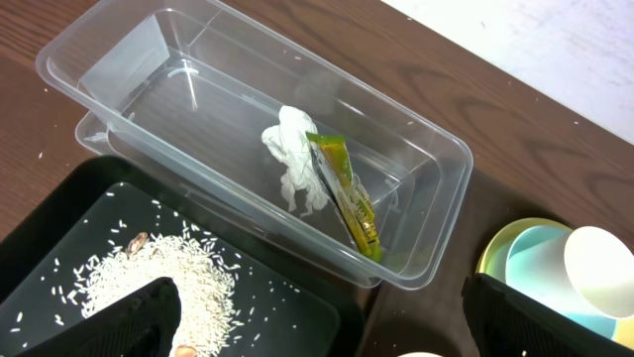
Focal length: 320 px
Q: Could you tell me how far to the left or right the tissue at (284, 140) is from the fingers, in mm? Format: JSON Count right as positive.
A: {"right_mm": -33}
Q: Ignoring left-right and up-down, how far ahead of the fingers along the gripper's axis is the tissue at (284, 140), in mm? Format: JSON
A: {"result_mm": 221}
